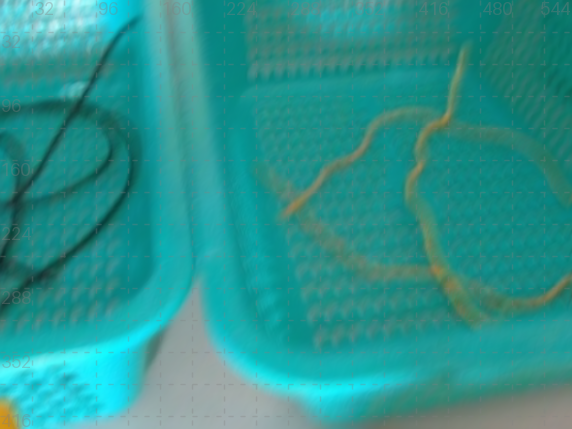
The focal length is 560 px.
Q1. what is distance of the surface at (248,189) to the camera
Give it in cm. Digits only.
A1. 33.1

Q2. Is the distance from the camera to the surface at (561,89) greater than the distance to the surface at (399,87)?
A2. No.

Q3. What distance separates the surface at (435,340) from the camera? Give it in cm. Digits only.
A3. 15.4

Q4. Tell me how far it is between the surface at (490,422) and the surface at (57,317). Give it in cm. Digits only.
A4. 21.7

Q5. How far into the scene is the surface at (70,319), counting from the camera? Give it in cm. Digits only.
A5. 28.5

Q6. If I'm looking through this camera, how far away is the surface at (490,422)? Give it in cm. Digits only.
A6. 24.5

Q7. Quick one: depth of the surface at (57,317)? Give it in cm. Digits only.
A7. 28.7

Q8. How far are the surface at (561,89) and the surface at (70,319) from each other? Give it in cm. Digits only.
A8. 33.1

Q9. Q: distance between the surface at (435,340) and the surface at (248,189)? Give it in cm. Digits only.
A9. 19.4

